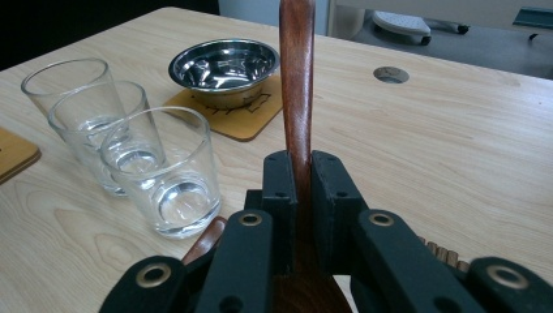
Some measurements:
What distance separates the spot at (185, 104) from the spot at (151, 52)?
(A) 99 mm
(B) 194 mm
Answer:
B
Where along the depth axis is the spot at (22, 181), counting from the camera?
(A) 284 mm
(B) 1248 mm
(C) 135 mm
(D) 595 mm
Answer:
A
how far away is the spot at (459, 80) from the camera in this shot
(A) 219 mm
(B) 393 mm
Answer:
B
For this image, determine the depth of the spot at (479, 168).
(A) 276 mm
(B) 176 mm
Answer:
A
Determine the additional camera distance of the spot at (124, 33) over the spot at (80, 217).
(A) 309 mm
(B) 672 mm
(C) 142 mm
Answer:
A
how far between the spot at (80, 217) and the spot at (479, 168)
(A) 378 mm
(B) 207 mm
Answer:
A
what is distance between the spot at (124, 33) and the spot at (22, 181)
(A) 390 mm
(B) 238 mm
Answer:
A
